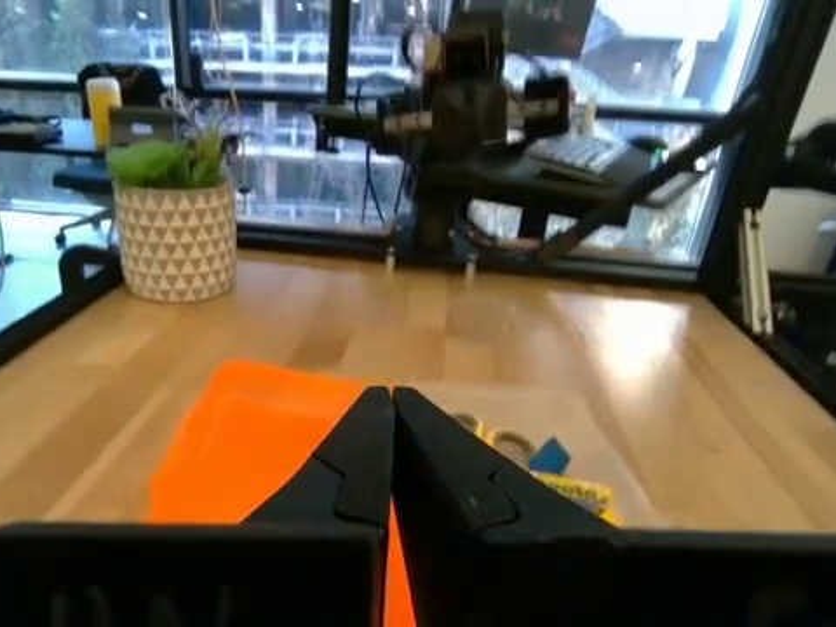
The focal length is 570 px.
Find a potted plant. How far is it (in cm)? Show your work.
Pixel: (173, 190)
Opposite edges: (166, 141), (187, 300)
Size in the image = √((187 − 166)² + (300 − 141)²) = 160 px
Physical size ≈ 17.4 cm
Depth = focal length × physical size / size in the image = 570 × 17.4 / 160 = 62.0 cm
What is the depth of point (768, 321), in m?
0.632
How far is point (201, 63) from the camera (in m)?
3.018
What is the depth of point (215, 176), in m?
0.636
